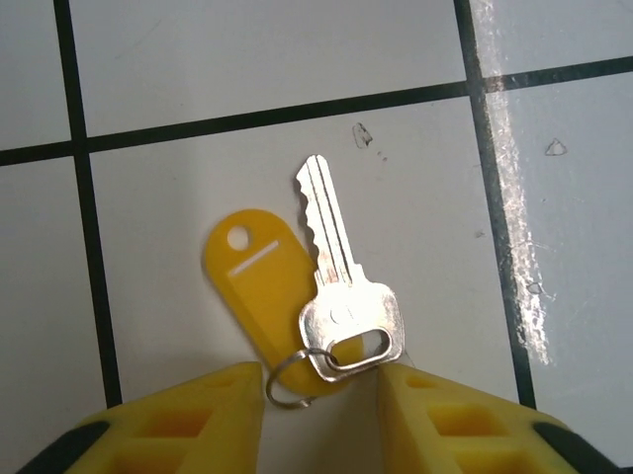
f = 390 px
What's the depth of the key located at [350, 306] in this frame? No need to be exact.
~93 millimetres
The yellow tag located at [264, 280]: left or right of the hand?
Left
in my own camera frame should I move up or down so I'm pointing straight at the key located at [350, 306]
Up
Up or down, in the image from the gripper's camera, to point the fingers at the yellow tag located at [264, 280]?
Up
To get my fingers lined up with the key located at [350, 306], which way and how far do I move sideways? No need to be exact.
Right by 7 millimetres
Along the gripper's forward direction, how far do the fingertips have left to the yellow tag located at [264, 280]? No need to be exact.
~11 millimetres
